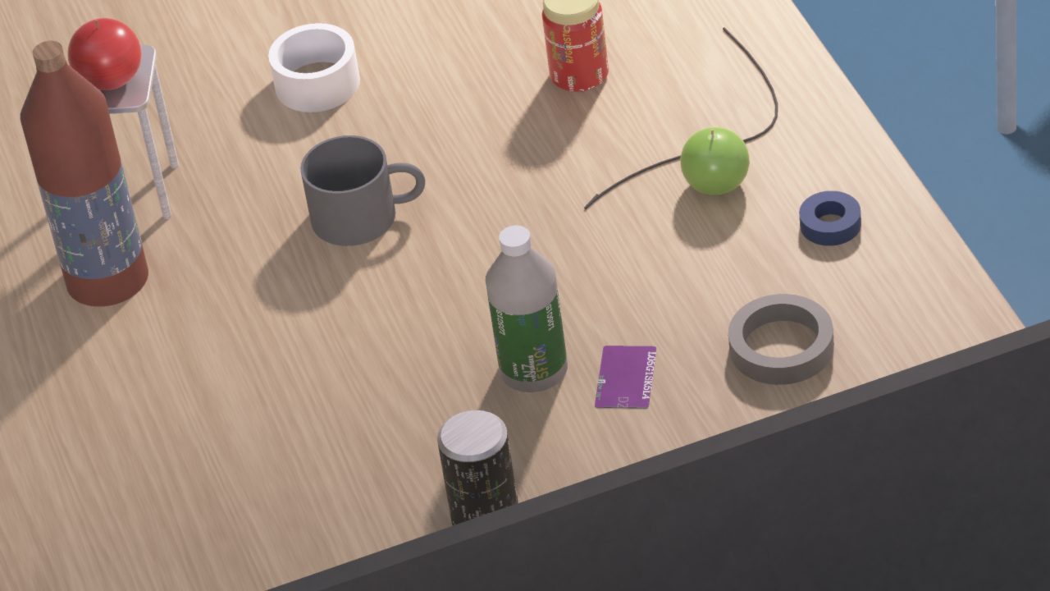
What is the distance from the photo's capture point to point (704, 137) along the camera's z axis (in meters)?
3.464

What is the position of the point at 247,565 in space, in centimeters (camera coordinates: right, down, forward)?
(-26.6, 25.8, 318.8)

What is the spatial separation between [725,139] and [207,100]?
0.611 metres

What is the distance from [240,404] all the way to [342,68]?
47.0 centimetres

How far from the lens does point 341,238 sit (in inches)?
137.49

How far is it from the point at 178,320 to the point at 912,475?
0.864m

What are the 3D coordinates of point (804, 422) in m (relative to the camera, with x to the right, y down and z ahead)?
(0.240, 0.109, 2.864)

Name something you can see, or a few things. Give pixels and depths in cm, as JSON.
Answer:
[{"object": "bottle", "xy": [526, 314], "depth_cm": 324.1}]

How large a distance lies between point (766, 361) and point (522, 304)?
252 millimetres

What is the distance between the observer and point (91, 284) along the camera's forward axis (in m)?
3.449

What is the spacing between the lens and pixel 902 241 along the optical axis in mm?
3416

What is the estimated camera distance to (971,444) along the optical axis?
9.717 ft

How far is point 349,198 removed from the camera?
11.327 feet

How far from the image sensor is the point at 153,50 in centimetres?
350.7

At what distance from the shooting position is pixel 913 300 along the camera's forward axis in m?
3.353

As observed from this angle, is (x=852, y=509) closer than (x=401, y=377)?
Yes

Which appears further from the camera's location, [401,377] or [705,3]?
[705,3]
